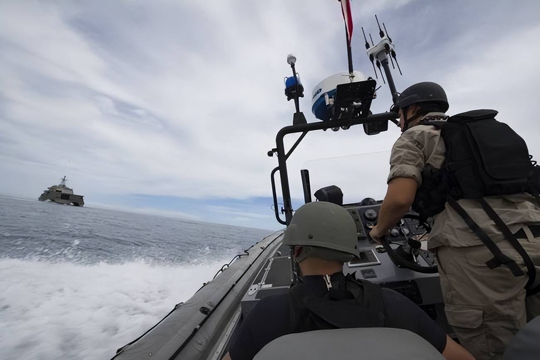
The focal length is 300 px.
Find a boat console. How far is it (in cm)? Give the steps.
Location: (366, 265)
Opposite edges: (259, 271), (435, 261)
Span in the image = sqrt((435 - 259)**2 + (271 - 261)**2) = 176 px
Real span ~ 107.1 cm
Depth = focal length * real span / span in the image = 300 * 107.1 / 176 = 182.6 cm
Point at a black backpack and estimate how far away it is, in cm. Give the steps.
Location: (485, 157)
Opposite edges: (428, 122), (536, 194)
Span in the image = sqrt((536 - 428)**2 + (194 - 122)**2) = 130 px
Real span ~ 51.8 cm
Depth = focal length * real span / span in the image = 300 * 51.8 / 130 = 119.5 cm
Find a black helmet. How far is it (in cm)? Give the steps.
Location: (422, 95)
Opposite edges: (397, 98), (445, 94)
Span in the image = sqrt((445 - 397)**2 + (98 - 94)**2) = 48 px
Real span ~ 23.5 cm
Depth = focal length * real span / span in the image = 300 * 23.5 / 48 = 146.9 cm
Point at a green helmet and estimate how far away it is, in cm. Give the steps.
Location: (324, 231)
Opposite edges: (291, 219), (357, 244)
Span in the image = sqrt((357 - 291)**2 + (244 - 219)**2) = 71 px
Real span ~ 25.2 cm
Depth = focal length * real span / span in the image = 300 * 25.2 / 71 = 106.5 cm
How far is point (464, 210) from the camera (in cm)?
118.3
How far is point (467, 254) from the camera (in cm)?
115.7
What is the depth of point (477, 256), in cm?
113.1
